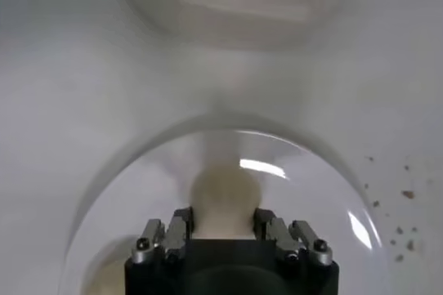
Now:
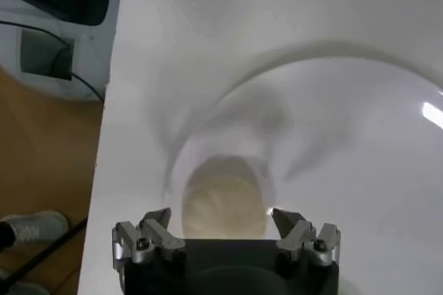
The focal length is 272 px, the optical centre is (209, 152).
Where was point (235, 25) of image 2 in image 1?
[115, 110]
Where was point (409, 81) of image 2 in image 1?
[273, 142]
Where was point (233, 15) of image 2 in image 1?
[111, 101]
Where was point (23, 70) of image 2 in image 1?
out of view
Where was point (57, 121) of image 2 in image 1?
out of view
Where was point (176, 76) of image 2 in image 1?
[62, 166]
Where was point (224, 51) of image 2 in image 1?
[107, 135]
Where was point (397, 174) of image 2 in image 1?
[286, 223]
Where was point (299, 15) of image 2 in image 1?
[173, 93]
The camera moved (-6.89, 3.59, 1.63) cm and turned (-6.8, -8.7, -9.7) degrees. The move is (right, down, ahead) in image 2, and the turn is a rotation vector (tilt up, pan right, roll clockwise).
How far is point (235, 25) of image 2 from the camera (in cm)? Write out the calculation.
Match in image 1: (115, 110)
Lens distortion: small
With the camera's turn undone = (115, 110) rotated by (6.8, 8.7, 9.7) degrees = (168, 67)
Shift in x = 168 - 235 = -67 px
Pixels from centre = 168 - 209 = -41 px
Depth = (focal length × move right - pixels from centre × move ahead) / shift = (272 × (-6.89) - (-41) × 1.63) / (-67) = (-1874.08 - (-66.83)) / (-67) = -1807.25 / (-67) = 27.0 cm
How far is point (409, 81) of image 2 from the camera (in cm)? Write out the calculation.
Match in image 1: (273, 142)
Lens distortion: small
With the camera's turn undone = (273, 142) rotated by (6.8, 8.7, 9.7) degrees = (323, 123)
Shift in x = 323 - 409 = -86 px
Pixels from centre = 323 - 209 = 114 px
Depth = (focal length × move right - pixels from centre × move ahead) / shift = (272 × (-6.89) - 114 × 1.63) / (-86) = (-1874.08 - 185.82) / (-86) = -2059.9 / (-86) = 24.0 cm
